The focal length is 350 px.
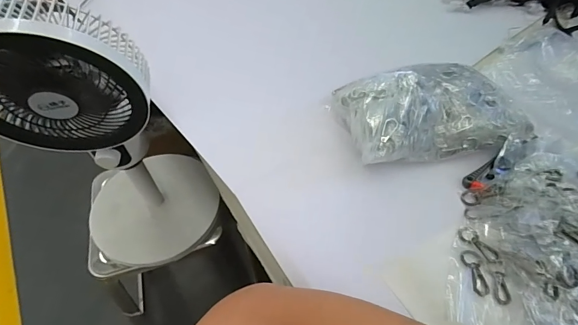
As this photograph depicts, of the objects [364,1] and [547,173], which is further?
[364,1]

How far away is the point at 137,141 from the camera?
1.977ft

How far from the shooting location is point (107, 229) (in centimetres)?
76.3

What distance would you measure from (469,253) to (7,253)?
1453 mm

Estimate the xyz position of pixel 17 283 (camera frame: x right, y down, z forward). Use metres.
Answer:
(-0.884, 0.395, 1.175)

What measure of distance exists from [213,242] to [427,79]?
55.6cm

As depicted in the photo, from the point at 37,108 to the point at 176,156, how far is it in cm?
40.9

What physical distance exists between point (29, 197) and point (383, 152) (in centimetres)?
134.4

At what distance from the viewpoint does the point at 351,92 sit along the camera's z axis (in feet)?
1.669

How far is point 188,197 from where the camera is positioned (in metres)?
0.796

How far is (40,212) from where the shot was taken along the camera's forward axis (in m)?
1.245

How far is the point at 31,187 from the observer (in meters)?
1.290

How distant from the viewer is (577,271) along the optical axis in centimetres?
36.1

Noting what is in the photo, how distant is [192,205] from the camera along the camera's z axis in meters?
0.788

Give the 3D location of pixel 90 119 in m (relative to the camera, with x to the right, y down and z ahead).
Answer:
(-0.270, -0.058, 0.485)

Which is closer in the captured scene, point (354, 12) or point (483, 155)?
point (483, 155)

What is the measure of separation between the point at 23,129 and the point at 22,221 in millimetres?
1009

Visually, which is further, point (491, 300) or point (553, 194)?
point (553, 194)

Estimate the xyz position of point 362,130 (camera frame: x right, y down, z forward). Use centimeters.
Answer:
(9.7, -4.2, 46.4)

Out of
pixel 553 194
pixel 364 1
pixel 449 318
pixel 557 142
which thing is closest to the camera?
pixel 449 318

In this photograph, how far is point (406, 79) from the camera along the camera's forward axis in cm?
47.6

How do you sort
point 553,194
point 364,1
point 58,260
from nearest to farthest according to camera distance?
point 553,194 < point 364,1 < point 58,260

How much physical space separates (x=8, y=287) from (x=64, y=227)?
245 millimetres
